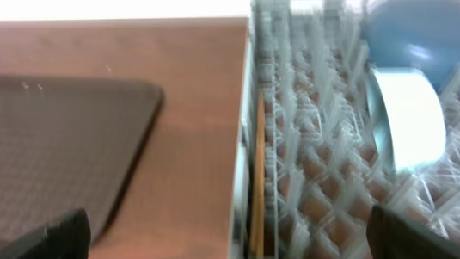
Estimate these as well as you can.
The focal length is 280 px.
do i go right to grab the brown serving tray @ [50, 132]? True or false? False.
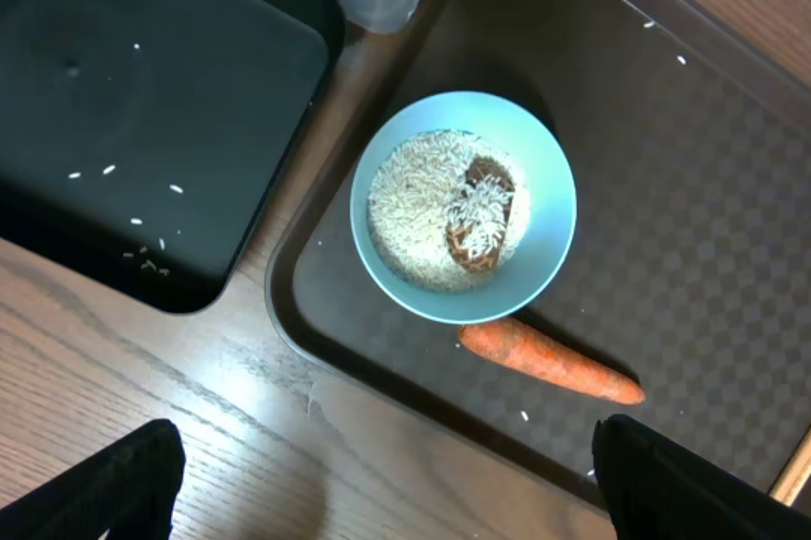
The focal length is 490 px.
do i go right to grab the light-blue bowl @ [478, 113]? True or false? True.
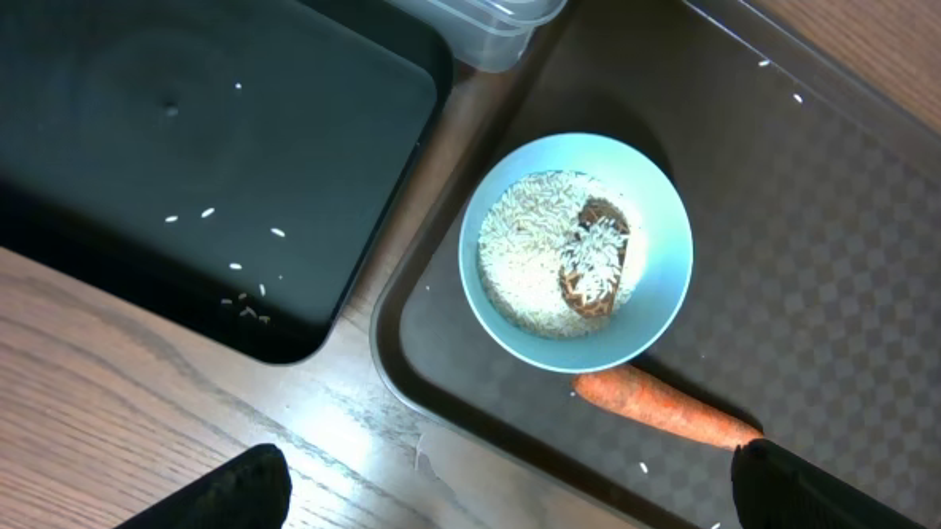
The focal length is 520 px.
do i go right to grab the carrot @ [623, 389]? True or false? True.
